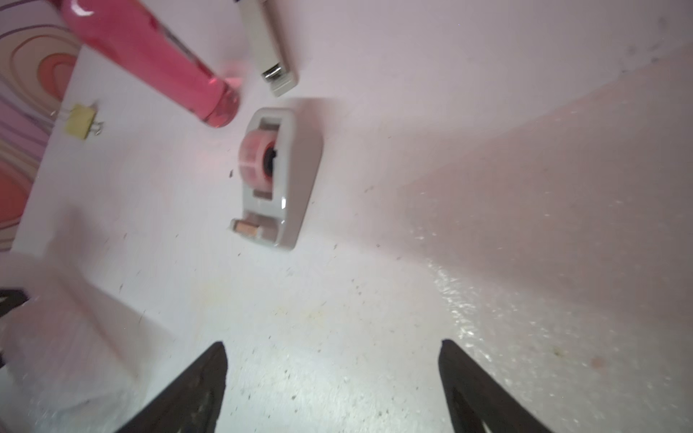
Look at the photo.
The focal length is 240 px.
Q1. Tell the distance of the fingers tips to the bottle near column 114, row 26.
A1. It's 25.8 cm.

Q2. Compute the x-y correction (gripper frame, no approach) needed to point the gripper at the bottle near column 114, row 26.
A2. Shift 16.5 cm to the left and 12.5 cm up.

